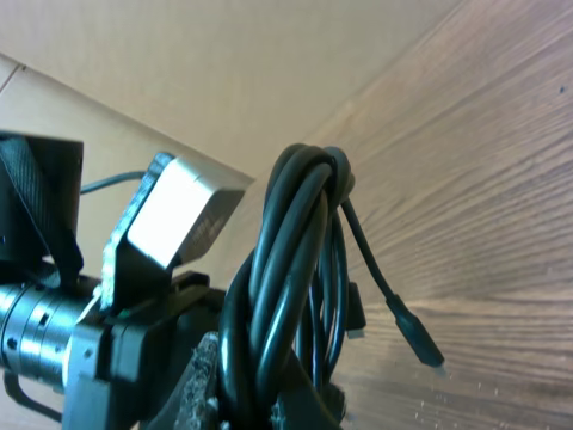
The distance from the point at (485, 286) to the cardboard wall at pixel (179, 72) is 64.5 centimeters.
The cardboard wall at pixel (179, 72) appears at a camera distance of 73.0 centimeters.
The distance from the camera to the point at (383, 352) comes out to 37.2 centimeters.
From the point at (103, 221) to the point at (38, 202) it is 79.5 centimeters.
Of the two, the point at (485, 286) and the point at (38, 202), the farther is the point at (485, 286).
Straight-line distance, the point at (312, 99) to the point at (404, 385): 51.1 centimeters.
